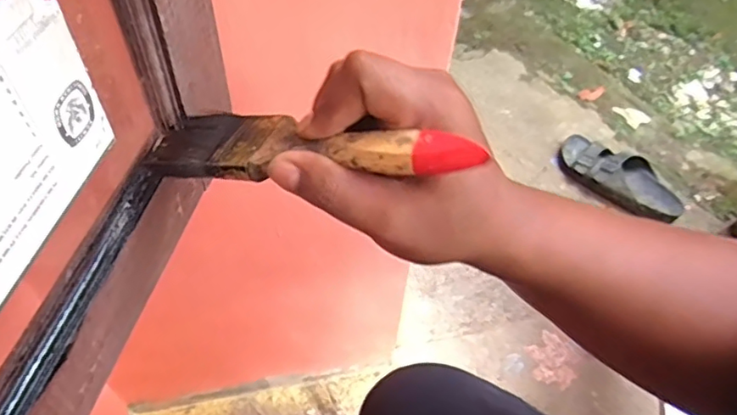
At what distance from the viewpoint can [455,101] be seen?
26.0 centimetres

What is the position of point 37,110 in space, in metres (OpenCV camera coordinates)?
(-0.140, -0.041, 0.224)

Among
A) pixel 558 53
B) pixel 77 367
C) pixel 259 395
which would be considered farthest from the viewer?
pixel 558 53

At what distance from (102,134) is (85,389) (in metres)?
0.135

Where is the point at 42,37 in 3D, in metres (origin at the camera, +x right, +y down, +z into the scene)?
(-0.134, -0.070, 0.218)

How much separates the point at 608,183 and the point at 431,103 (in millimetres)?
1056

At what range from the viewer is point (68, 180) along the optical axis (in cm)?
25.2

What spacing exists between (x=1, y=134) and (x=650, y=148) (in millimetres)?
1356

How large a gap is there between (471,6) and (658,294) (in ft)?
5.045

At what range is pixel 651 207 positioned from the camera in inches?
46.81

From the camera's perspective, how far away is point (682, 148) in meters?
1.318

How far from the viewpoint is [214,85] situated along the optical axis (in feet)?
1.209

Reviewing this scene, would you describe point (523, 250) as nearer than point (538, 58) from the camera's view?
Yes

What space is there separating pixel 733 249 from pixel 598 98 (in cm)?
117.9

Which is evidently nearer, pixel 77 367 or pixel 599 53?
pixel 77 367

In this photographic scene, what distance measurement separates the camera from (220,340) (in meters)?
0.719

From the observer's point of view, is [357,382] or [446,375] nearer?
[446,375]

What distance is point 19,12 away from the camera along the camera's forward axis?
203mm

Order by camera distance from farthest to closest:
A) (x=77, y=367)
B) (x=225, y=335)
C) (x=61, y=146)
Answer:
(x=225, y=335) → (x=77, y=367) → (x=61, y=146)

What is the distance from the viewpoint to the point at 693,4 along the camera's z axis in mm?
1741

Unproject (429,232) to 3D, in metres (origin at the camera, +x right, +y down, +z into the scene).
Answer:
(0.026, 0.011, 0.264)

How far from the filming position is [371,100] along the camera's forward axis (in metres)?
0.244
